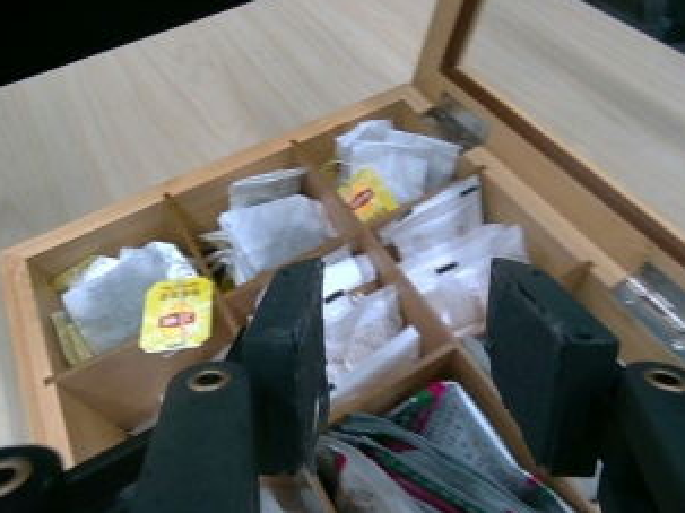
Reading this image like a line of Arabic text, which would you reach first, the hinge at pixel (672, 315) or the yellow tag at pixel (175, 326)?
=> The hinge.
Does a rightward nudge carry the hinge toward the centre or away from the centre of the image?
=> Away from the centre.
If you faced the camera, which of your ears, left or right, would be nearer to the yellow tag at pixel (175, 326)?
=> Right.
